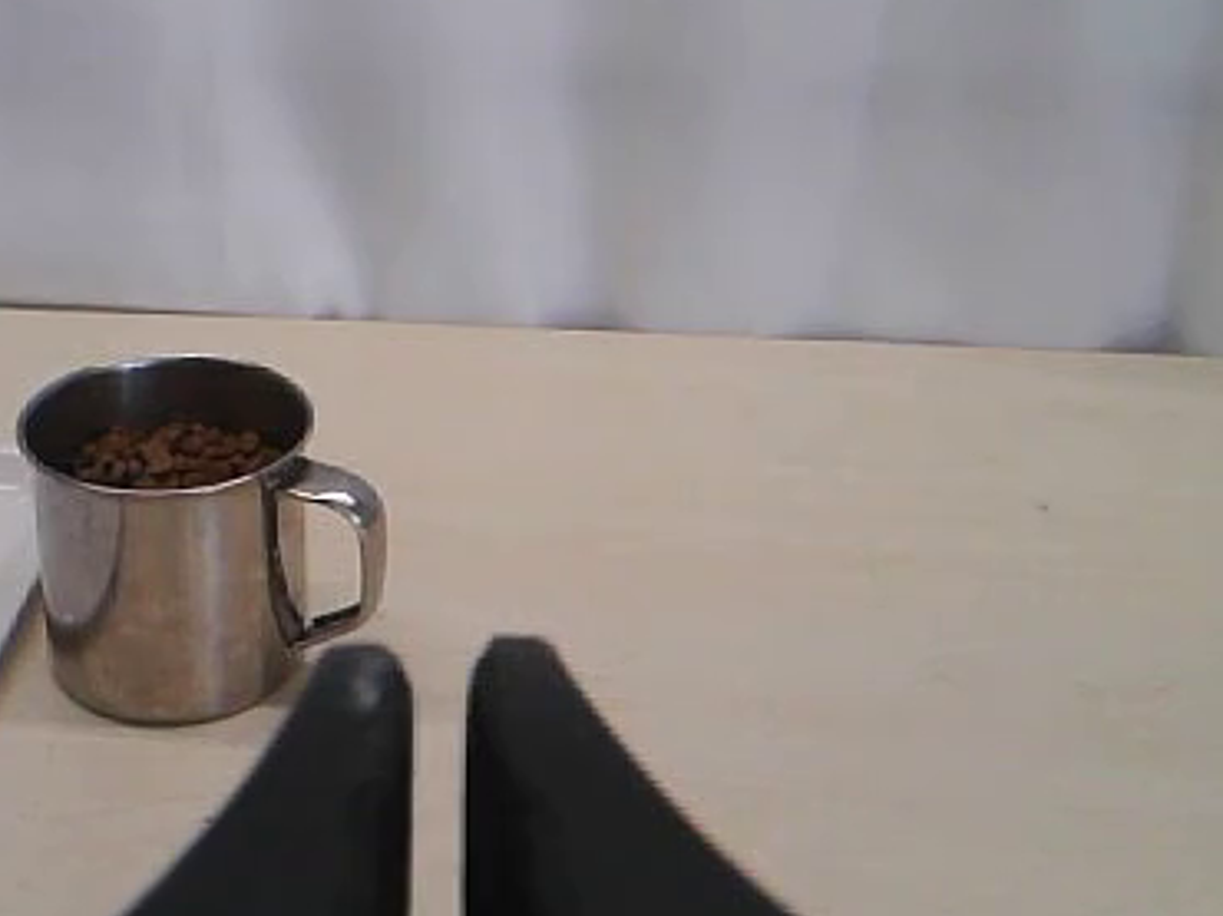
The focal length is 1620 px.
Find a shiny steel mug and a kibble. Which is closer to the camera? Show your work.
Shiny steel mug: pixel (176, 620), depth ≈ 44.9 cm
Kibble: pixel (176, 454), depth ≈ 49.7 cm
Comparison: 44.9 < 49.7
Answer: shiny steel mug
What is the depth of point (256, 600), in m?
0.460
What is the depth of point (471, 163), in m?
0.696
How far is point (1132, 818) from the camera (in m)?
0.441
